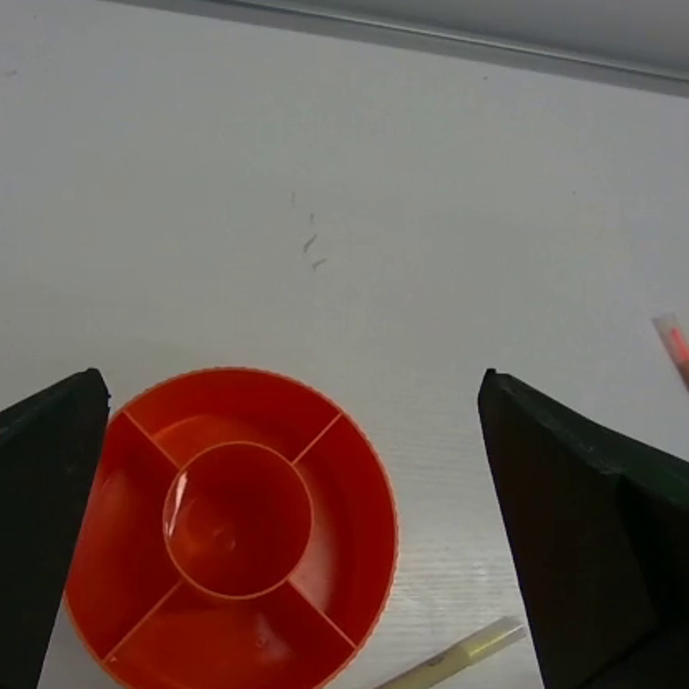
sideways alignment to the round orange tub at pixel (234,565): left: 4 cm
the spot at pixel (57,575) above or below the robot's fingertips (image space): below
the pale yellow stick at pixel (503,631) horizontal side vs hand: right
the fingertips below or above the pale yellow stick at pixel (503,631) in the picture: above
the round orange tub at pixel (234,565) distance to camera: 33 cm
